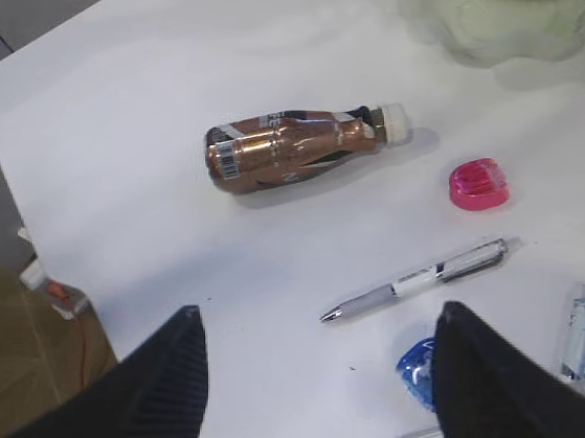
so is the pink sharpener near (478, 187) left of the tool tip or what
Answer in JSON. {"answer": false}
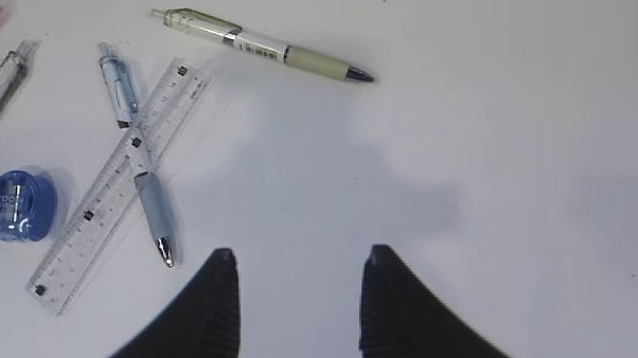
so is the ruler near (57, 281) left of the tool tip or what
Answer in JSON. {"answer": true}
